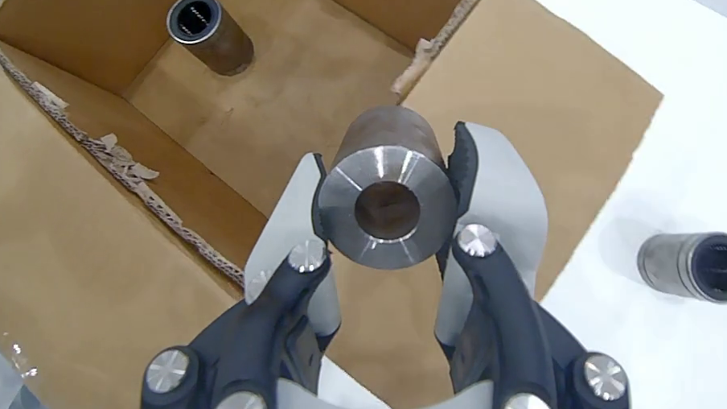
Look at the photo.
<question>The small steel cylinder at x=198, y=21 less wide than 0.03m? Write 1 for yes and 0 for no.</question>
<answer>0</answer>
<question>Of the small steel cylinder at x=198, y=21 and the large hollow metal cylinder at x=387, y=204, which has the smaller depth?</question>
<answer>the large hollow metal cylinder</answer>
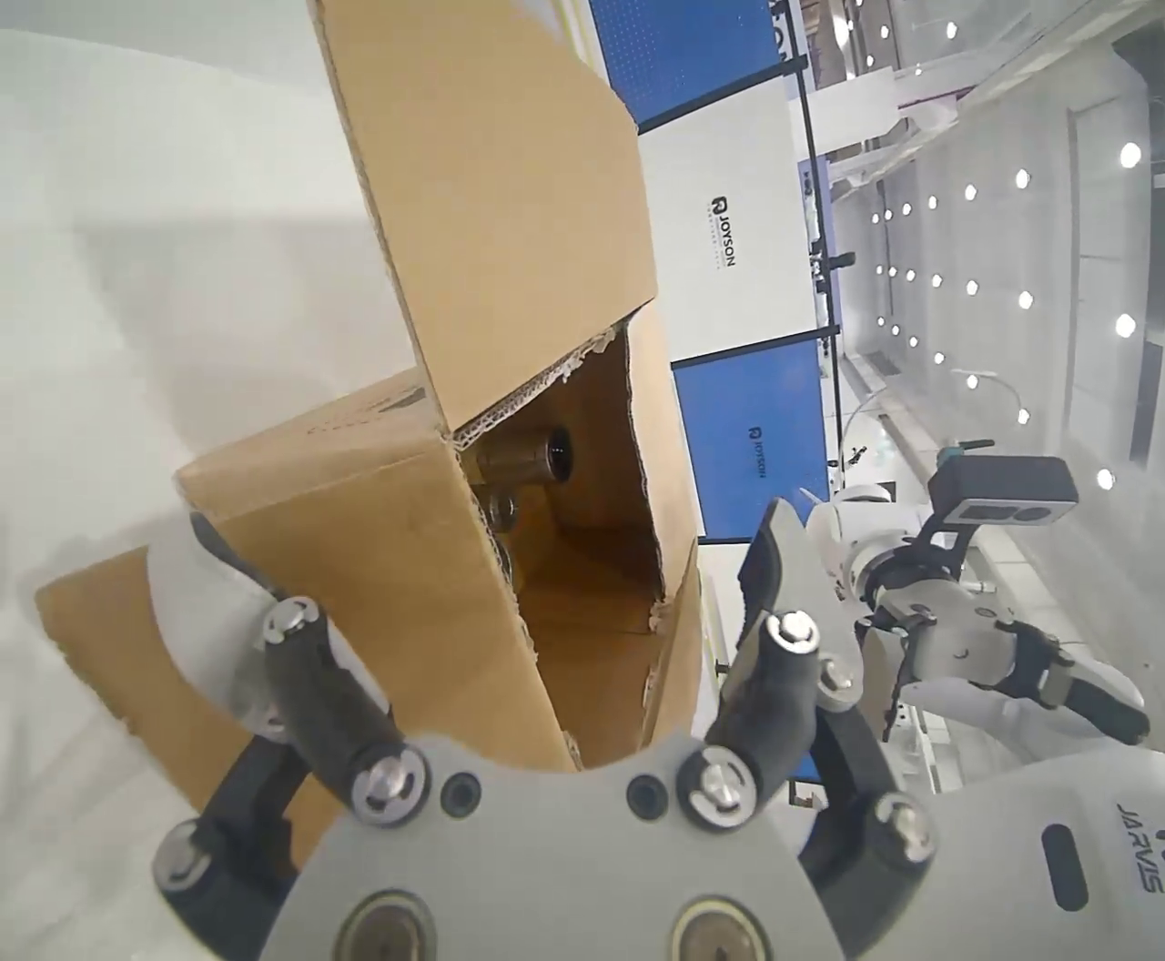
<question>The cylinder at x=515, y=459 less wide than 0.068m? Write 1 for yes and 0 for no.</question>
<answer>1</answer>
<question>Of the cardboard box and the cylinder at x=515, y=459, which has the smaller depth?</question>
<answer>the cardboard box</answer>
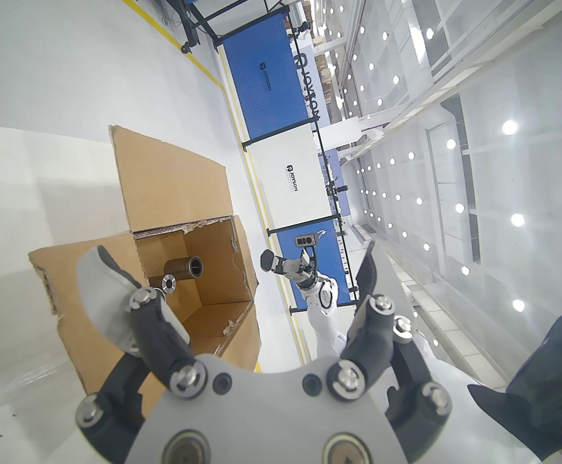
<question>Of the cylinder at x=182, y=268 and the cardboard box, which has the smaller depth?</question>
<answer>the cardboard box</answer>
